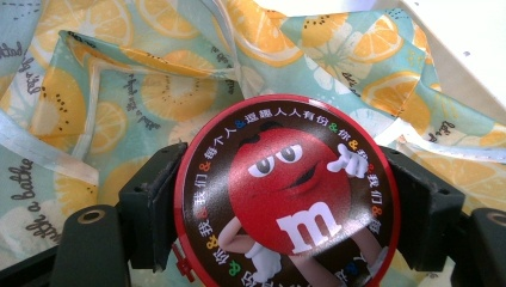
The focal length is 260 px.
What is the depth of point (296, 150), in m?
0.068
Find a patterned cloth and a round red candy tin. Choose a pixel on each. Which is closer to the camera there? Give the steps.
Patterned cloth: pixel (123, 71), depth ≈ 15.8 cm
Round red candy tin: pixel (287, 200), depth ≈ 6.3 cm
Comparison: 6.3 < 15.8
Closer to the camera: round red candy tin
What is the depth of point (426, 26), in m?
0.151
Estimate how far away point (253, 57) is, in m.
0.101
